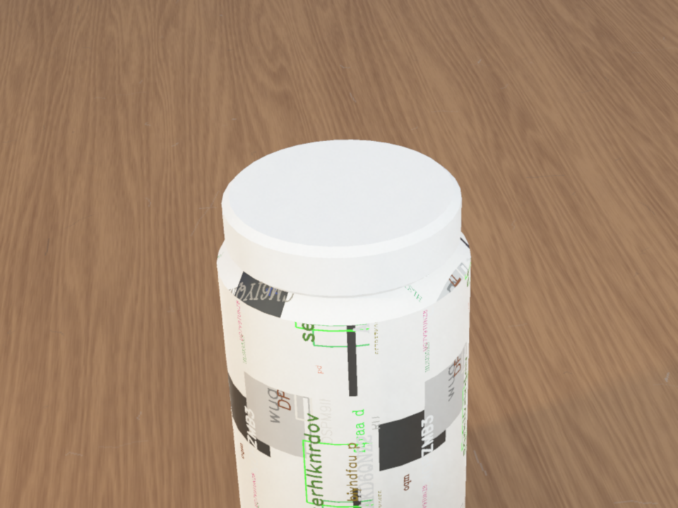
The camera is separated from the jar @ [347, 328] by 31.7 cm.
Looking at the spot at pixel [433, 224] and the spot at pixel [121, 424], what sits nearer the lens is the spot at pixel [433, 224].
Measured point to point, the jar @ [347, 328] and the spot at pixel [608, 416] are 17.0 cm apart.
In this image, the depth of the spot at pixel [241, 362] is roughly 34.0 cm.
